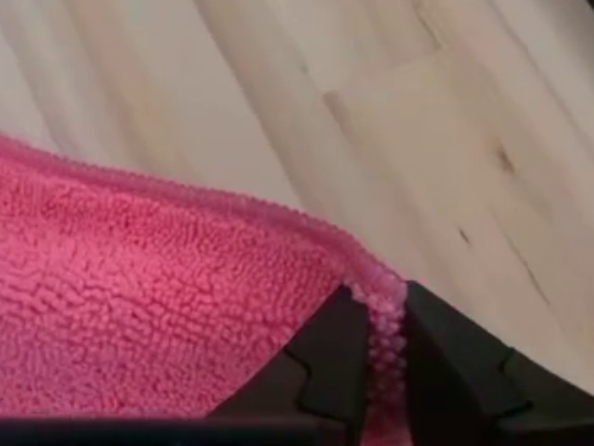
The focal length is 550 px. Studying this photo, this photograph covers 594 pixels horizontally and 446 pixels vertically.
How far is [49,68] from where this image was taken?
0.173 meters

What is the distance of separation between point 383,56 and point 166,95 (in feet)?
0.238

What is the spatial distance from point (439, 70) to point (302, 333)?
0.131 m

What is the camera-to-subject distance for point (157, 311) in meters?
0.139

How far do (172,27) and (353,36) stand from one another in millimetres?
60

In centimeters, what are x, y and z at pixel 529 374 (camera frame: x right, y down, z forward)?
(2.9, 1.9, 6.7)

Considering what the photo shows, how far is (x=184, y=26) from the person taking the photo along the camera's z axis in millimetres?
180

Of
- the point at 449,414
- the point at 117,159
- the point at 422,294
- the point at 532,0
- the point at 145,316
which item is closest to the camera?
the point at 449,414

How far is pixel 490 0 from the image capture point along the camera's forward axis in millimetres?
191

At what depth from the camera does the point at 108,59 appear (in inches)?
6.90

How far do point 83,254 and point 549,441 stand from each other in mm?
126

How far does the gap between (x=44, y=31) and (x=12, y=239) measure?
6.9 centimetres

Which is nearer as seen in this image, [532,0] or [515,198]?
[515,198]

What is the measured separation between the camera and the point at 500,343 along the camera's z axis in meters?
0.076

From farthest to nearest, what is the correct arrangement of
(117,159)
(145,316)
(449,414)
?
(117,159) > (145,316) > (449,414)

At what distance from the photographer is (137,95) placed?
17.3 centimetres

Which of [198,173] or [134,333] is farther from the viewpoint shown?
[198,173]

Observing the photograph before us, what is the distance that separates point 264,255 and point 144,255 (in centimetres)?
3.2

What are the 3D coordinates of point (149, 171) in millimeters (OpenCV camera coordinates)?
(-44, -15, 166)

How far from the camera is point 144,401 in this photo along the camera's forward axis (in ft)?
0.455

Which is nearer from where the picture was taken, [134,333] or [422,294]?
[422,294]

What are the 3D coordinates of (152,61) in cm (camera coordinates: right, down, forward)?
(-4.6, -5.1, 17.6)

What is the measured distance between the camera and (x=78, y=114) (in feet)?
0.558
